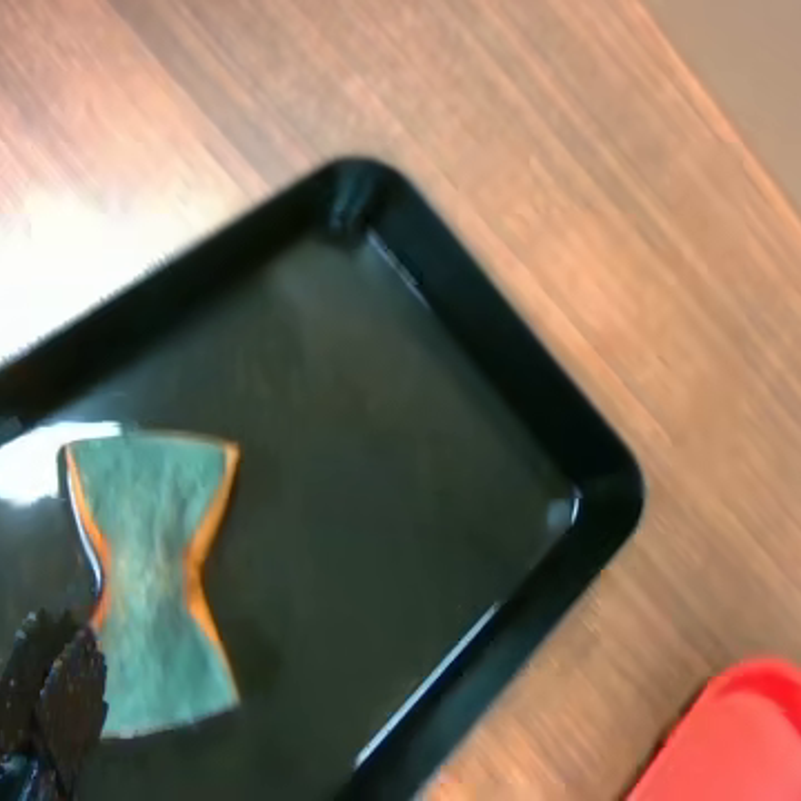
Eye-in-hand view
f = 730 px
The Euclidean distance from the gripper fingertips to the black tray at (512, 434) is 23 centimetres.
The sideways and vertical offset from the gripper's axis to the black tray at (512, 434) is 2 centimetres to the right and 8 centimetres down.
